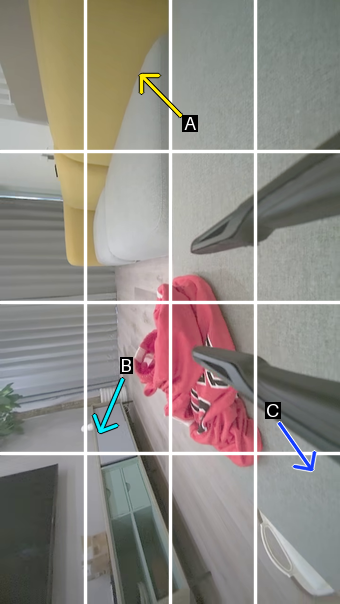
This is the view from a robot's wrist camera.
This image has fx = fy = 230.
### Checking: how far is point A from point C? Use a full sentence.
distance from point A to point C is roughly 102.7 centimetres

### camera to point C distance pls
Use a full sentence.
The distance from the camera to point C comes out to 21.2 centimetres.

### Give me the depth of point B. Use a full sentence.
Along the camera's viewing axis, point B is 234.8 centimetres out.

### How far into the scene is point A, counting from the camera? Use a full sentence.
Point A appears at a camera distance of 69.8 centimetres.

